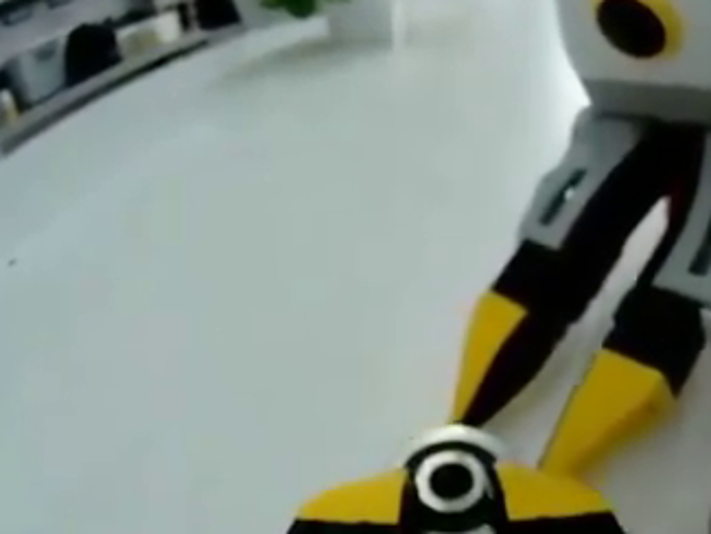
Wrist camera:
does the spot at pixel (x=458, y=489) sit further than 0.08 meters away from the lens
yes
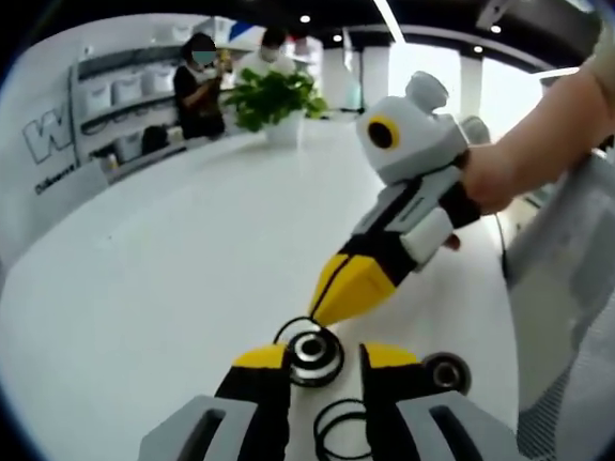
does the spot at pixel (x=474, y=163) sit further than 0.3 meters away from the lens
no
